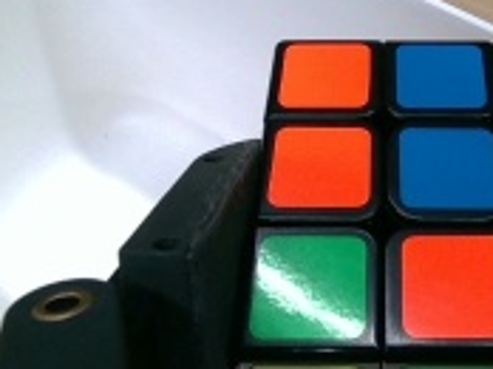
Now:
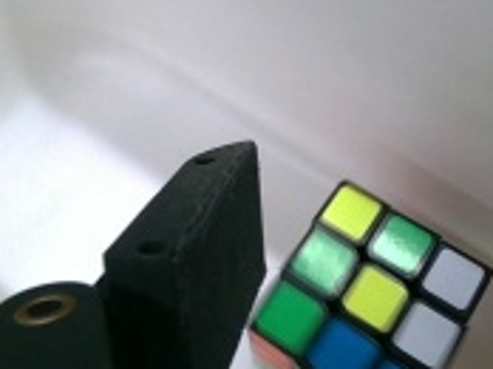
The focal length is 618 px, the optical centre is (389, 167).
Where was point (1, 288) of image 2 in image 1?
hidden
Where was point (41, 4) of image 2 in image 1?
[85, 73]
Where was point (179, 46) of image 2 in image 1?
[208, 106]
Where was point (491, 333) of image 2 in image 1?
out of view
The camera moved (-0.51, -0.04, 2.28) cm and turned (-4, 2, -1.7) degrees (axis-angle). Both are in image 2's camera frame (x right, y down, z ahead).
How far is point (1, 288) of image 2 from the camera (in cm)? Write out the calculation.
In image 1: hidden, so can't triangulate
Estimated depth: about 23.9 cm
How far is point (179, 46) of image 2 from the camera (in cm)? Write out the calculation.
In image 1: (208, 106)
Lens distortion: small
With the camera's turn undone = (208, 106) rotated by (4, -2, 1.7) degrees = (185, 55)
Shift in y = 55 - 46 = 9 px, too small to triangulate
Estimated depth: about 26.4 cm
